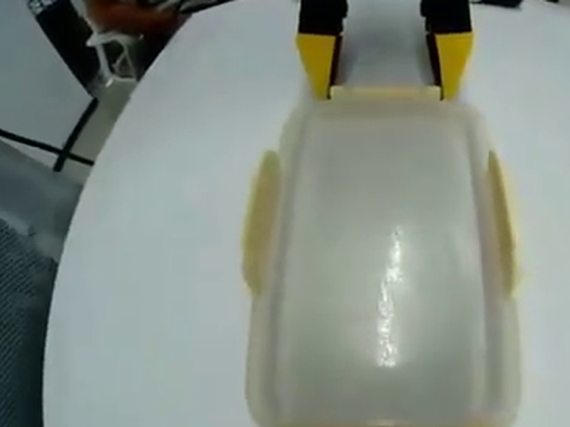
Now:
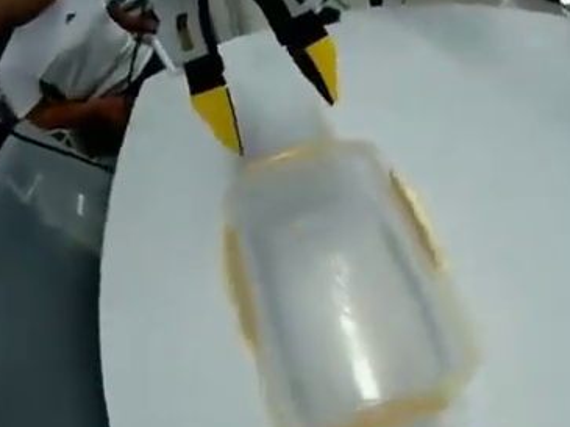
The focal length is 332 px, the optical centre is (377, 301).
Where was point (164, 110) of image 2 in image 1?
[183, 82]
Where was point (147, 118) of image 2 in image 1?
[157, 89]
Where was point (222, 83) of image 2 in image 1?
moved
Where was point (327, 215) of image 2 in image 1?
out of view
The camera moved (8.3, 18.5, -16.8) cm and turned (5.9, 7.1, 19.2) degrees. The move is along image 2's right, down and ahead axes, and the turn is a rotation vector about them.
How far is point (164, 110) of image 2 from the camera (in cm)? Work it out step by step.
Same point in image 1: (183, 82)
Lens distortion: too large to triangulate
Depth ≈ 34.9 cm
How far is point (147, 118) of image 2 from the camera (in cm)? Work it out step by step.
Same point in image 1: (157, 89)
Lens distortion: too large to triangulate
Depth ≈ 34.8 cm
